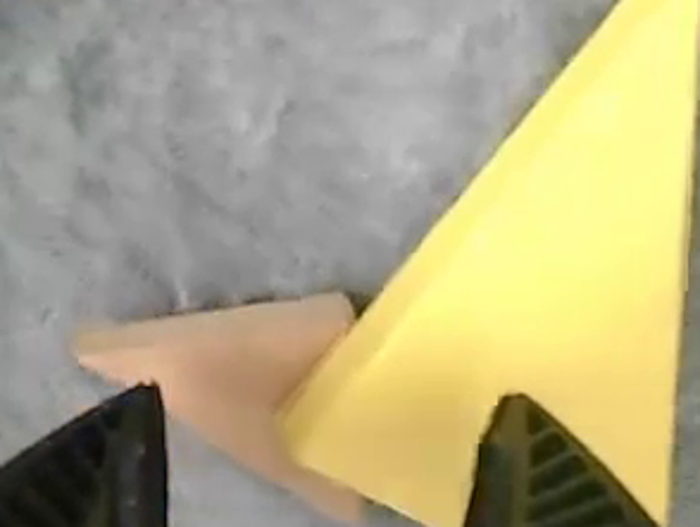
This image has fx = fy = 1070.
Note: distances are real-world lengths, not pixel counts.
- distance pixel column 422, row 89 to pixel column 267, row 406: 1.9in
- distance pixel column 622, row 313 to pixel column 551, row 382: 0.5in
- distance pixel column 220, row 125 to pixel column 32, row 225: 1.1in
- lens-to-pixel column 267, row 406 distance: 5.7in
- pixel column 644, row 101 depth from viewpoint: 4.7in
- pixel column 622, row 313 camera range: 5.2in
